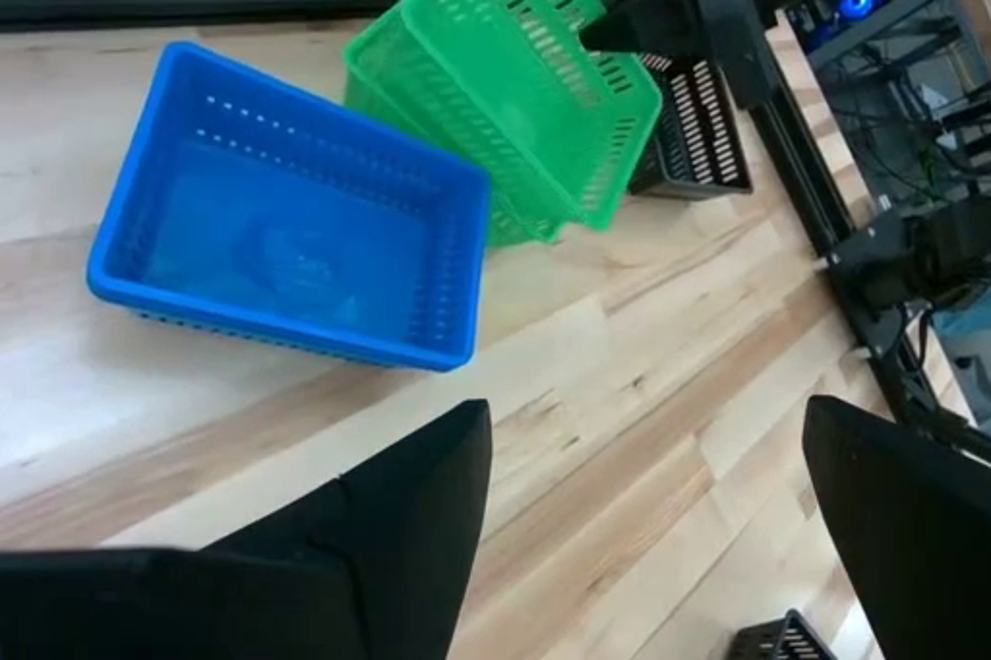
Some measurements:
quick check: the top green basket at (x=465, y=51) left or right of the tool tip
Left.
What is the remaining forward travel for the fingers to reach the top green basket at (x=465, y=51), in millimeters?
About 333 millimeters.
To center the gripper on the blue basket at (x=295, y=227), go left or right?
Left.
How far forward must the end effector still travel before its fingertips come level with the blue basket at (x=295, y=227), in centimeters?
About 23.0 centimeters.
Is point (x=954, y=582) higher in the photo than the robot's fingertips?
No.
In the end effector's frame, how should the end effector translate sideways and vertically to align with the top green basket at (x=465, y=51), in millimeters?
Left by 91 millimeters / up by 79 millimeters.
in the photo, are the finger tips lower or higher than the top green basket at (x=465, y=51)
Lower.
